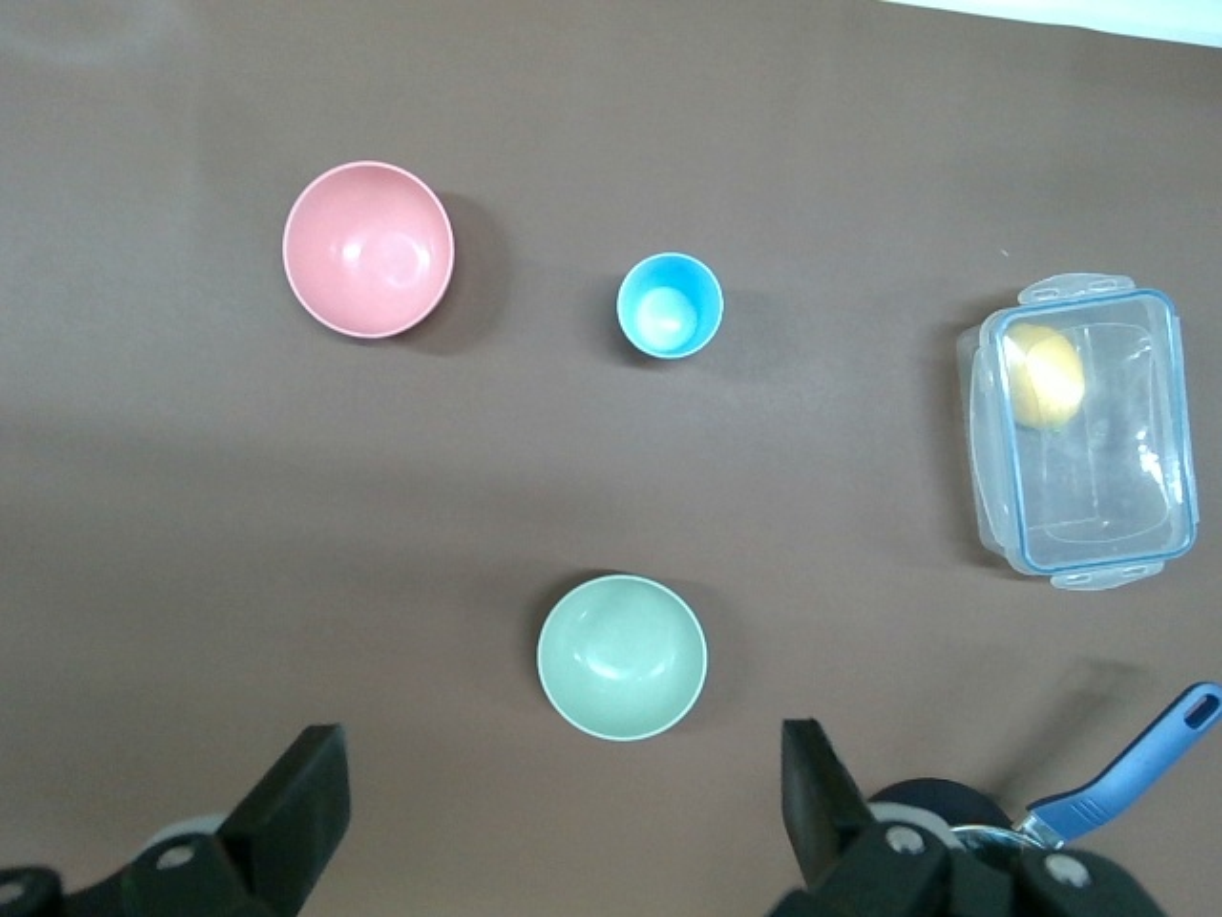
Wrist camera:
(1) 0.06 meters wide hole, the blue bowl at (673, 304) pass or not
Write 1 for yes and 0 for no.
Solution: 0
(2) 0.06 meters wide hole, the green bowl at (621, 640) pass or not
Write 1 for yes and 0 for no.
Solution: 0
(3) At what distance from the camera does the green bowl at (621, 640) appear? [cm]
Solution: Depth: 63 centimeters.
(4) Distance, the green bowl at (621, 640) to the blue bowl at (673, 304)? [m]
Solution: About 0.29 meters, straight-line.
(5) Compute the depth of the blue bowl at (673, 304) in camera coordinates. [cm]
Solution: 60 centimeters from the camera.
